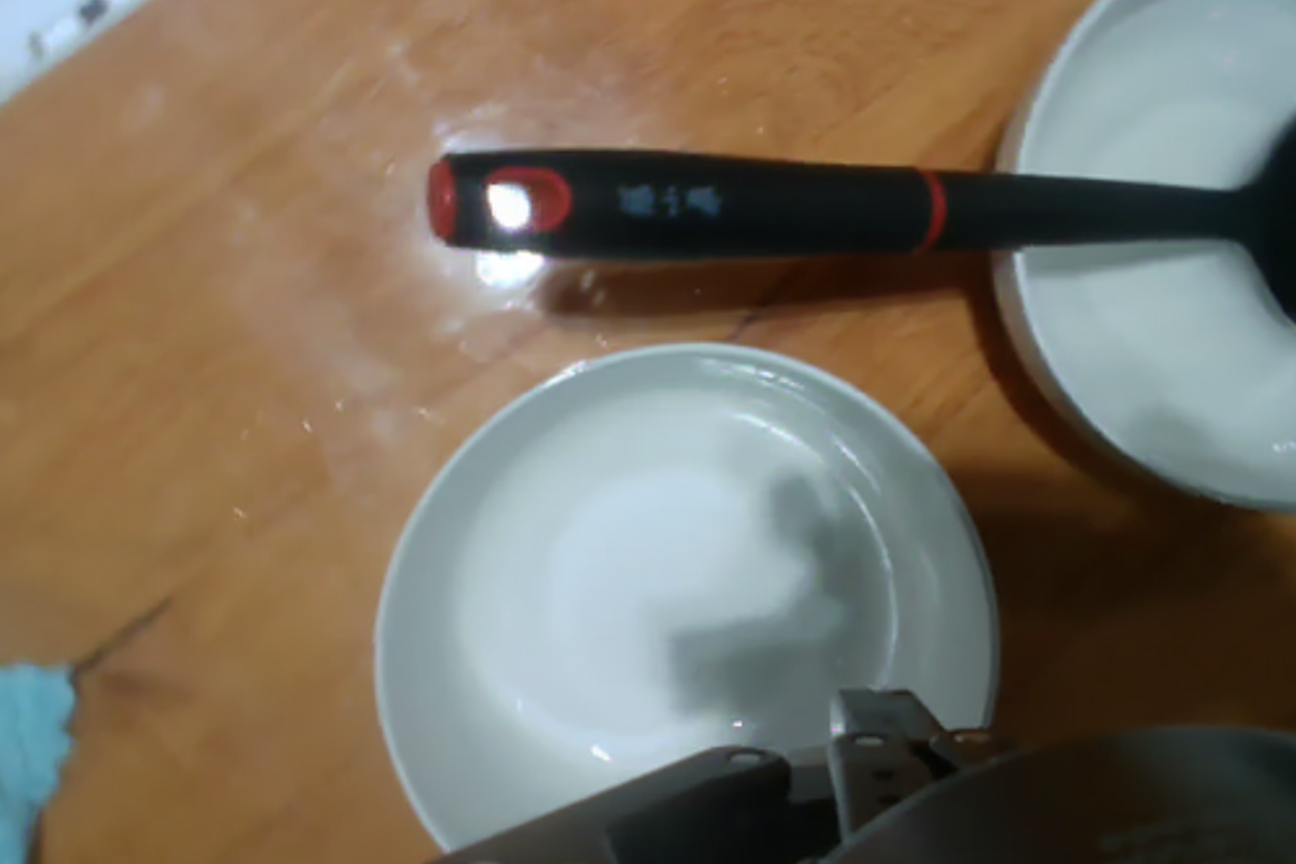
[request] What would you say the width of the handle is? No need to be exact. Tell me briefly.
[reply] 2 centimeters
[request] camera to the bowl at (690, 553) distance pls
No need to be exact. Tell me briefly.
[reply] 41 centimeters, roughly.
[request] how far apart the handle at (558, 201) and the bowl at (690, 553)
No need to be exact. Tell me briefly.
[reply] Looks like 18 centimeters.
[request] Say the depth of the handle. No need to be exact. Answer in a sentence.
[reply] I'd say 26 centimeters.
